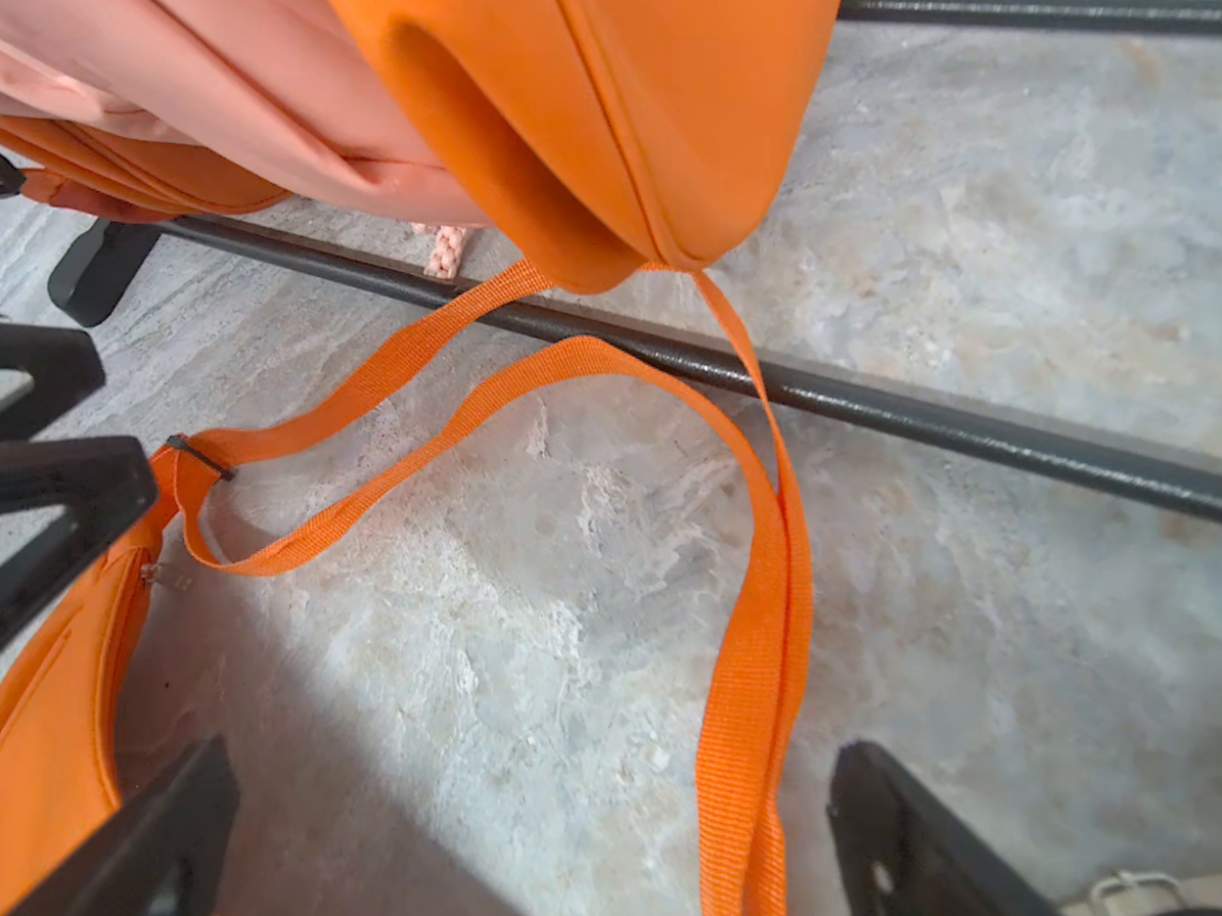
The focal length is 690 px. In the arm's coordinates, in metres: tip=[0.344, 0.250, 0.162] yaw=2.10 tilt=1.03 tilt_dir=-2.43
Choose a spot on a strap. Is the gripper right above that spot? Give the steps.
Strap: pixel (767, 638)
Spot straight below the gripper: (682, 808)
Gap right in the image ≈ 0.032 m
Gap up in the image ≈ 0.040 m
Image right, in the arm's axes = (cos(yaw), sin(yaw)) = (cos(2.10), sin(2.10)) = (-0.505, 0.863)
Image up, in the arm's axes = (-sin(yaw), cos(yaw)) = (-0.863, -0.505)
Move = gap right × image right + gap up × image up = 0.032 × (-0.505, 0.863) + 0.040 × (-0.863, -0.505) = (-0.051, 0.007) m
New position = tip + move = (0.344, 0.250) + (-0.051, 0.007) = (0.293, 0.257) m
Length of the move = √((-0.051)² + 0.007²) = 0.051 m
Lined up (within 0.02 m)? 0.051 ≥ 0.02, so no
